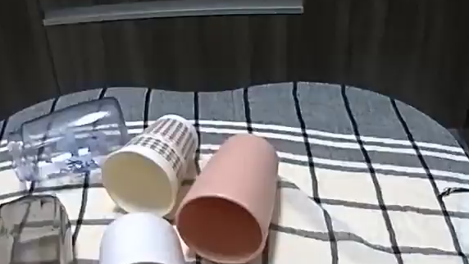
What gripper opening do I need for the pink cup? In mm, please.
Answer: 67mm
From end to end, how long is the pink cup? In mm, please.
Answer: 116mm
